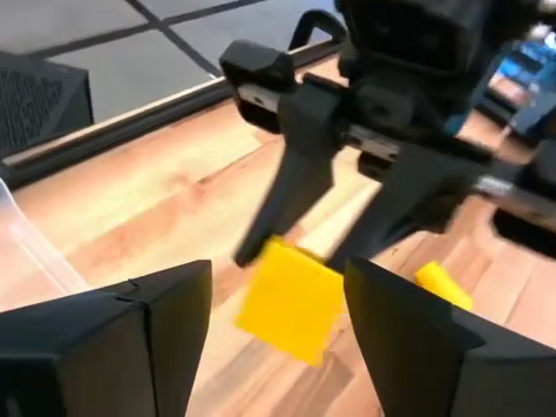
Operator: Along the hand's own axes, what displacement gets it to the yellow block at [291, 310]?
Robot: Right by 0.7 cm, down by 2.1 cm, forward by 1.3 cm.
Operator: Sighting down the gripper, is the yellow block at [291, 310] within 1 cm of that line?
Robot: No.
